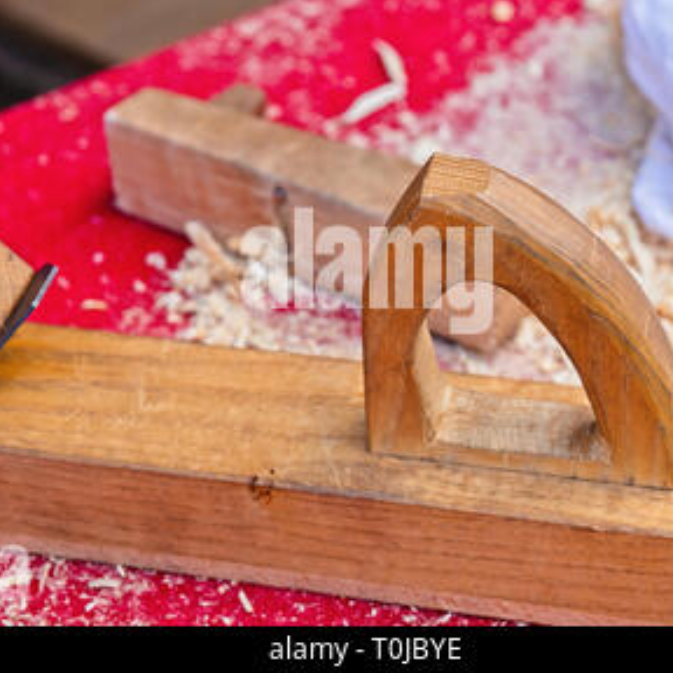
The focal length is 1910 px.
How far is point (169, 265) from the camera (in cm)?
85.4
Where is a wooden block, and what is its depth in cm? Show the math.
Pixel: (260, 183)
Endpoints: (106, 122), (522, 309)
Size in the image = sqrt((522 - 106)^2 + (309 - 122)^2) = 456 px
True size: about 20.0 cm
Depth = focal length * true size / size in the image = 1910 * 20.0 / 456 = 83.8 cm
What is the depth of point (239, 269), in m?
0.84
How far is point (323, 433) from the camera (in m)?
0.69
